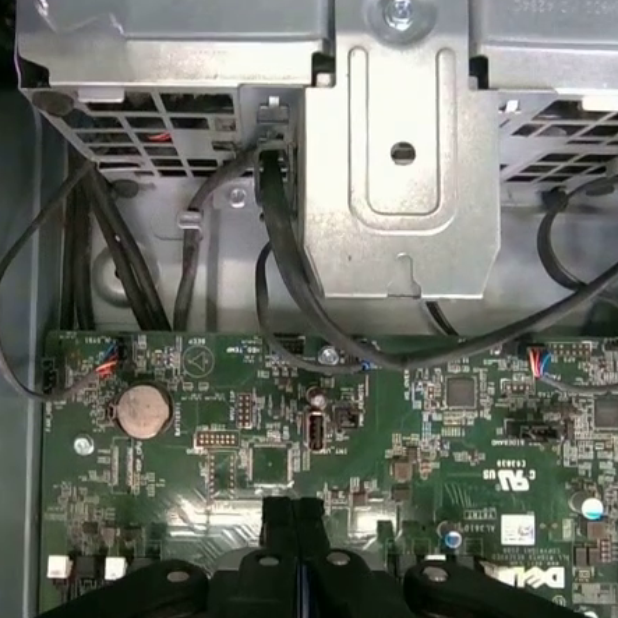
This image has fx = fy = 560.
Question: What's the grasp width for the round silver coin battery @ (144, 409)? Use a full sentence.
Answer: The real-world width of the round silver coin battery @ (144, 409) is close to 2.2 centimetres.

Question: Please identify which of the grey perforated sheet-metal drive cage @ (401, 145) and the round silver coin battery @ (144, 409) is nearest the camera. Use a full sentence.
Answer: In the depth comparison of the grey perforated sheet-metal drive cage @ (401, 145) and the round silver coin battery @ (144, 409), the closer one is the grey perforated sheet-metal drive cage.

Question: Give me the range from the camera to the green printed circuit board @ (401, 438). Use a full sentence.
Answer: Relative to the camera, the green printed circuit board @ (401, 438) sits at a depth of 21.4 centimetres.

